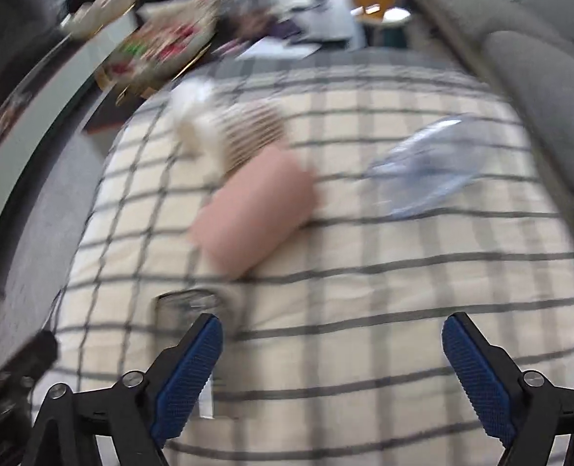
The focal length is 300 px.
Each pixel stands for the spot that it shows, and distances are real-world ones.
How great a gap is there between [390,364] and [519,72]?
36.71 inches

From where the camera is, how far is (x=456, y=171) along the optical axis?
0.779 ft

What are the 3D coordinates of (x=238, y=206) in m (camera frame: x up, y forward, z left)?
(0.020, 0.230, 0.038)

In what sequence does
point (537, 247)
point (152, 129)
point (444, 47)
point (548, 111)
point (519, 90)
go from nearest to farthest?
point (537, 247) < point (152, 129) < point (548, 111) < point (519, 90) < point (444, 47)

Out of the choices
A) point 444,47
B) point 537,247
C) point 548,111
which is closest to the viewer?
point 537,247

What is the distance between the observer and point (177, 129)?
0.321 metres

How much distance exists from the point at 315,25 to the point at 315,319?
80.0cm

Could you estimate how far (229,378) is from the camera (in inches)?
8.75

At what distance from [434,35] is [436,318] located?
1.879m

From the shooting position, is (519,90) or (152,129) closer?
(152,129)

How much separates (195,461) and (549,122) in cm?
94.1

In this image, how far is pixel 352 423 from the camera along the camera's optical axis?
193 millimetres

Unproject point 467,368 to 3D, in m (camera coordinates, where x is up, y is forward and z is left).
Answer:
(-0.046, 0.080, -0.058)

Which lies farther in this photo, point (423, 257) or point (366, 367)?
point (423, 257)

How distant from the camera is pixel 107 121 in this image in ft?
1.975

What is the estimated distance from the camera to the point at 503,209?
0.259 meters

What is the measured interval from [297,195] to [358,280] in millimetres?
89

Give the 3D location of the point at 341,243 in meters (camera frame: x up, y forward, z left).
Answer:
(-0.009, 0.269, -0.049)

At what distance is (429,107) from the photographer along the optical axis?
1.130 feet

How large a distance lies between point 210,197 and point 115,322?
0.542 feet

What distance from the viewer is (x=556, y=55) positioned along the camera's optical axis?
0.574 m

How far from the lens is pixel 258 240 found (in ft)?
0.769
